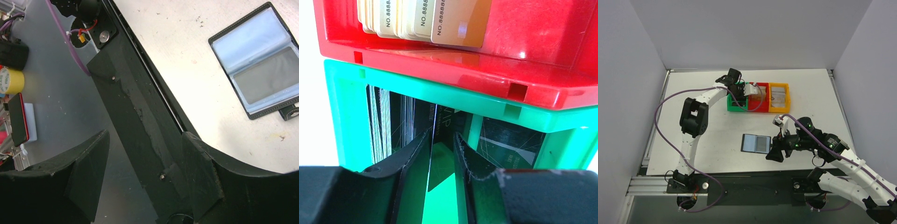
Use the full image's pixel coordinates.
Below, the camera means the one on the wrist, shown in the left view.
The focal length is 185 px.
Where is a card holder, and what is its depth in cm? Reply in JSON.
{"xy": [243, 42], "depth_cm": 30.0}
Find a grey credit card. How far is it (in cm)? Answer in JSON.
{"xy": [270, 80], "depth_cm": 27.7}
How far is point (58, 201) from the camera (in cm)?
6.5
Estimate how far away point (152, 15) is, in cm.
38.8
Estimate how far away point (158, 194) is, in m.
0.37
